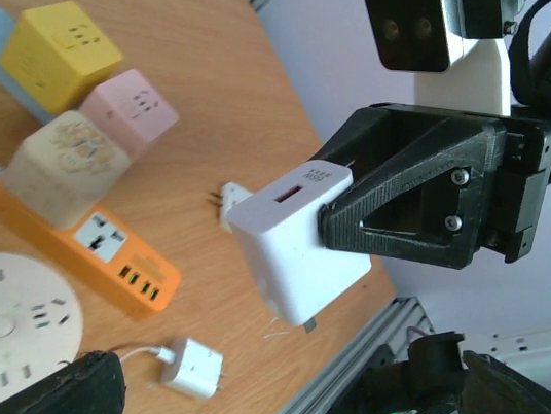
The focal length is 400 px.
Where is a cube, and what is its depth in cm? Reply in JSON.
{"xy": [58, 54], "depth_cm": 30.6}
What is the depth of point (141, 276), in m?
0.34
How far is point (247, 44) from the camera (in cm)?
74.5
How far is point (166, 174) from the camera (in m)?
0.45
